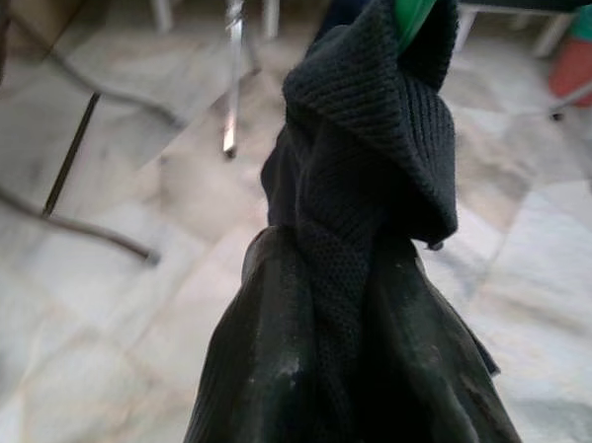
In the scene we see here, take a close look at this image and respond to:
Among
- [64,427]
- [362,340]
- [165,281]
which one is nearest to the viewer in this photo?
[362,340]

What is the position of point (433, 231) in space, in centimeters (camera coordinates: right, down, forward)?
(2.5, 0.2, 7.3)

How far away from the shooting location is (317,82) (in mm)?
65

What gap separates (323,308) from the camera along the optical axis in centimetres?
6.3

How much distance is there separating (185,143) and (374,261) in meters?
1.093

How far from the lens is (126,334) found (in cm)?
77.4

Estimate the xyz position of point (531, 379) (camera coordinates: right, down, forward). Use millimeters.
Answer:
(470, 316, 790)

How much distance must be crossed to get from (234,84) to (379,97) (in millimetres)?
1014

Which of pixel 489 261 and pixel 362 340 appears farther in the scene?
pixel 489 261

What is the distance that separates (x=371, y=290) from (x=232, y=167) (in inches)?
40.04

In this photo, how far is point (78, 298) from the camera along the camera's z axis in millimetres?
808

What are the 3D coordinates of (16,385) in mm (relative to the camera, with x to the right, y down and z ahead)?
(-494, 290, 709)

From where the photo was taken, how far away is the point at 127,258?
2.817 feet

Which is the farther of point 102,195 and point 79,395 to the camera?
point 102,195

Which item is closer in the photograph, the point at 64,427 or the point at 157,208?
the point at 64,427

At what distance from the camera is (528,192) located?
110.5cm

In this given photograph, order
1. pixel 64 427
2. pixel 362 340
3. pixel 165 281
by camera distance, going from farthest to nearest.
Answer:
pixel 165 281 → pixel 64 427 → pixel 362 340

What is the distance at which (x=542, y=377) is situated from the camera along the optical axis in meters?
0.795

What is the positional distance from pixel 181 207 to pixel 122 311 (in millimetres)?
272

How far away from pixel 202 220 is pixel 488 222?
72.2 centimetres

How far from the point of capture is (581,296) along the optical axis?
2.980 feet

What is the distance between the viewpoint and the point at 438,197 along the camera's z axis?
0.219ft

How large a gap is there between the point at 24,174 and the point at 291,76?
3.606 feet
